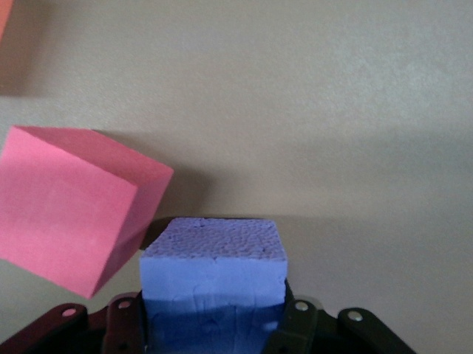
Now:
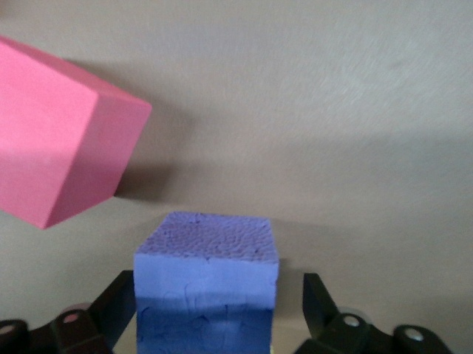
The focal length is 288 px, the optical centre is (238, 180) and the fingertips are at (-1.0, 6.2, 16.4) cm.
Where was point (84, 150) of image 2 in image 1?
[123, 230]
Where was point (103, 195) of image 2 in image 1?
[133, 252]
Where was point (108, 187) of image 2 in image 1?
[136, 245]
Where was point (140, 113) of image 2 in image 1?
[164, 181]
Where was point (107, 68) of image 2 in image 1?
[132, 137]
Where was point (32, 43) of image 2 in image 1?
[68, 123]
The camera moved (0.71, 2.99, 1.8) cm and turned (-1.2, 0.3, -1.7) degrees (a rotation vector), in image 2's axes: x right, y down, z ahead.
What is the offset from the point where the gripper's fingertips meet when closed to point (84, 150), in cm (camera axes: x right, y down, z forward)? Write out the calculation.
In image 1: (123, 230)
Lens distortion: small
Corrected for the turn = (123, 230) rotated by (1.2, -0.3, 1.7) degrees = (120, 220)
Disparity in y = 220 − 150 = 70 px
Pixels from centre = 220 − 180 = 40 px
Depth = (focal length × move down − pixels from centre × move ahead) ÷ disparity = (288 × 2.99 − 40 × 1.8) ÷ 70 = (861.12 − 72) ÷ 70 = 789.12 ÷ 70 = 11.3 cm
Right of the camera = (x − centre x) × depth ÷ focal length = (84 − 238) × 11.3 ÷ 288 = -6.0 cm
Down from the camera = (y − centre y) × depth ÷ focal length = (150 − 180) × 11.3 ÷ 288 = -1.2 cm
Offset = (right, down, depth) − fingertips = (-6.0, -1.2, 11.3) − (-1.0, 6.2, 16.4) = (-5.0, -7.4, -5.1) cm
Between the fingers? no
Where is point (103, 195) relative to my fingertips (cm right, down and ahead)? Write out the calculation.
In image 1: (133, 252)
Lens distortion: small
Corrected for the turn = (133, 252) rotated by (1.2, -0.3, 1.7) degrees = (130, 243)
Disparity in y = 243 − 195 = 48 px
Pixels from centre = 243 − 180 = 63 px
Depth = (focal length × move down − pixels from centre × move ahead) ÷ disparity = (288 × 2.99 − 63 × 1.8) ÷ 48 = (861.12 − 113.4) ÷ 48 = 747.72 ÷ 48 = 15.6 cm
Right of the camera = (x − centre x) × depth ÷ focal length = (103 − 238) × 15.6 ÷ 288 = -7.3 cm
Down from the camera = (y − centre y) × depth ÷ focal length = (195 − 180) × 15.6 ÷ 288 = 0.8 cm
Offset = (right, down, depth) − fingertips = (-7.3, 0.8, 15.6) − (-1.0, 6.2, 16.4) = (-6.3, -5.4, -0.8) cm
Between the fingers? no
